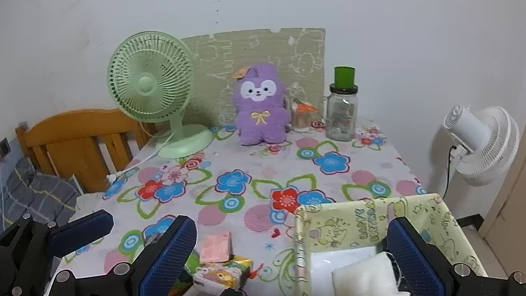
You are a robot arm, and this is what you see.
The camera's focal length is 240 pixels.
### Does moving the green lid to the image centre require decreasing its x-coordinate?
Yes.

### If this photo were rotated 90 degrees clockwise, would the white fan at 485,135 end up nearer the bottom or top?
Bottom.

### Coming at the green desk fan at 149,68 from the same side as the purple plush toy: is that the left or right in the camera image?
Right.

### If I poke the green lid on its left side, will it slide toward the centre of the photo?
No.

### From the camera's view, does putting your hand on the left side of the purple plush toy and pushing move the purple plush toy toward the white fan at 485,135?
Yes.

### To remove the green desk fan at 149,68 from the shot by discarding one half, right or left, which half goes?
Left.

